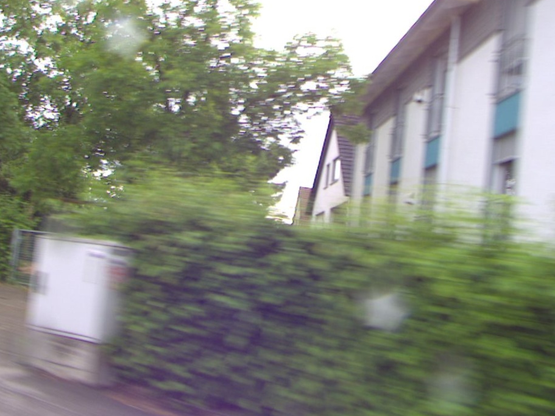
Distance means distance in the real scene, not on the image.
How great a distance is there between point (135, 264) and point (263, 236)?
128 centimetres

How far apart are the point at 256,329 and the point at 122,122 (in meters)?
11.9

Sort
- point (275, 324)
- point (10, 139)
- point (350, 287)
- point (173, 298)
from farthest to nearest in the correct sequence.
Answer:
point (10, 139) → point (173, 298) → point (275, 324) → point (350, 287)

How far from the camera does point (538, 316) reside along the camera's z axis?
4.00 meters

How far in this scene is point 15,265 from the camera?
45.6 ft

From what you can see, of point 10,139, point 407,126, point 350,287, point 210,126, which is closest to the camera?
point 350,287

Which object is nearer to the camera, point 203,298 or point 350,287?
point 350,287

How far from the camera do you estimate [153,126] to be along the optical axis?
15.5 metres

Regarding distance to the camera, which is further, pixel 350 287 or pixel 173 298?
pixel 173 298

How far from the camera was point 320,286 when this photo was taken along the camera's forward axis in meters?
4.62

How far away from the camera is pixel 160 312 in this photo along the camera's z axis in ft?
16.8

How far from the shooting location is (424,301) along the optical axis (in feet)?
13.7

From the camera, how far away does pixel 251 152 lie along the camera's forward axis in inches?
647

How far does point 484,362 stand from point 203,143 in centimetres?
1236

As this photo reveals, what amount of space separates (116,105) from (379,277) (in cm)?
1218

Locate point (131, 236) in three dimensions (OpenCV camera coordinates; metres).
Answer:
(-1.38, 0.25, 5.62)

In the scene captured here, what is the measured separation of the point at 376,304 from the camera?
449cm

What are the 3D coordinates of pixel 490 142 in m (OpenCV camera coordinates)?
(4.17, -1.22, 12.13)

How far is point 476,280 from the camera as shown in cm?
419

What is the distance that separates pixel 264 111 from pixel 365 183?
22.3ft

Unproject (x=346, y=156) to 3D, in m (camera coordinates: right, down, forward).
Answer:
(3.53, -2.55, 31.62)

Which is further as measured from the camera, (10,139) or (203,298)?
(10,139)

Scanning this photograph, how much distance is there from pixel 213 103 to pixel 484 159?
8965mm
